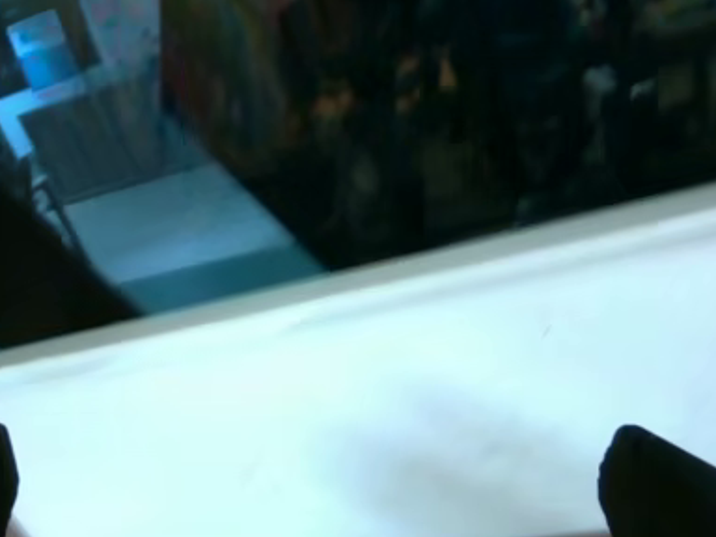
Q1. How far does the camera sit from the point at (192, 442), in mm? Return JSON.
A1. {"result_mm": 685}

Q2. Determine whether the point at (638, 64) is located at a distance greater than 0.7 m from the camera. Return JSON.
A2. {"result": false}

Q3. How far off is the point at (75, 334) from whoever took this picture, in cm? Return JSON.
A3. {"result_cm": 65.5}

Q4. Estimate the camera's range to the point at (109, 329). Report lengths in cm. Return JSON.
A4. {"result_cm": 64.7}

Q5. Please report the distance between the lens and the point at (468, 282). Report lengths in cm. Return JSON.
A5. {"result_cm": 56.8}

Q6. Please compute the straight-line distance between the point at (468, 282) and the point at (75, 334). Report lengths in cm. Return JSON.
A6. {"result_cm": 43.0}

